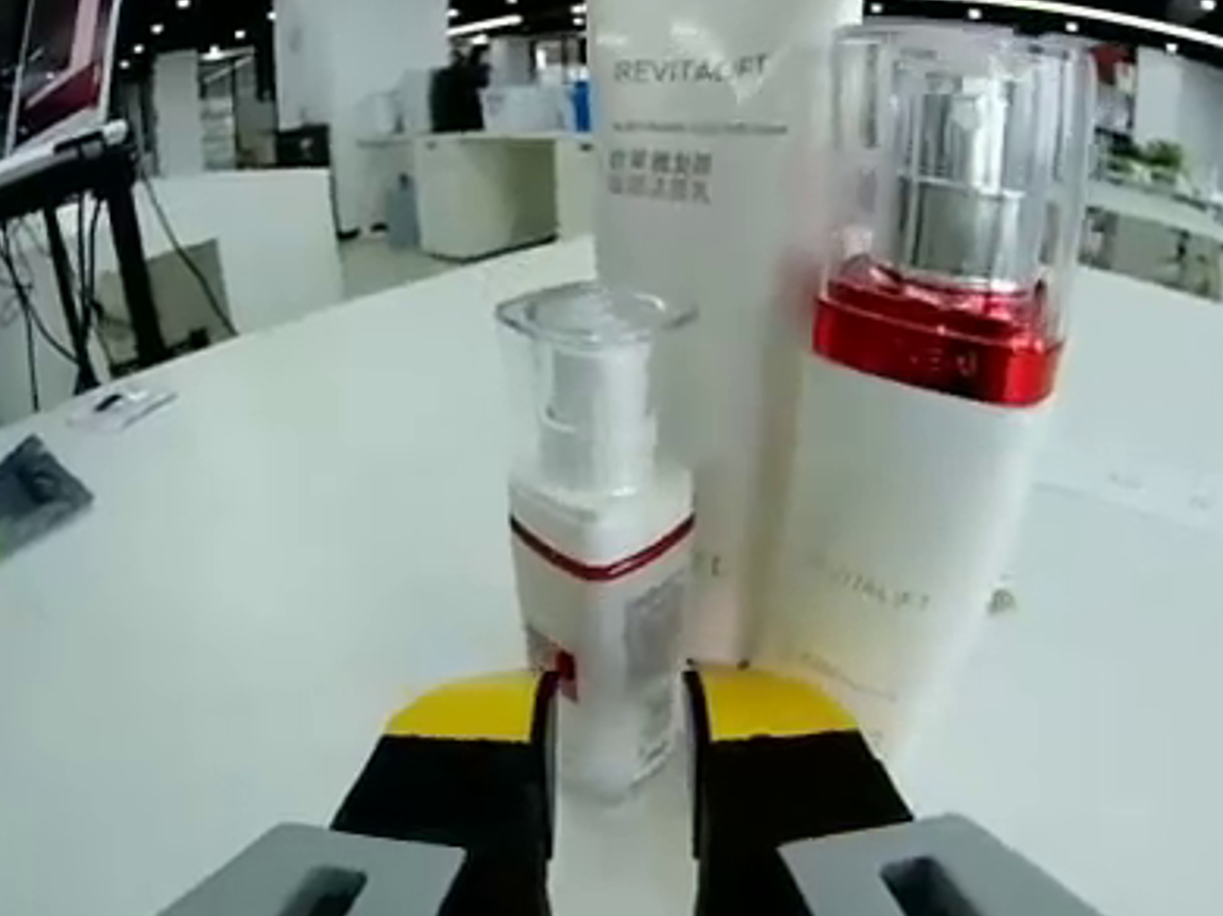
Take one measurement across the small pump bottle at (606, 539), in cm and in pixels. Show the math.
Real size ≈ 3.2 cm
Endpoints: (513, 545), (695, 535)
Size in the image = √((695 − 513)² + (545 − 535)²) = 182 px
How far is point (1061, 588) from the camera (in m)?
0.199
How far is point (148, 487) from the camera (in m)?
0.267
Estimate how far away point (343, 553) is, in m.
0.234
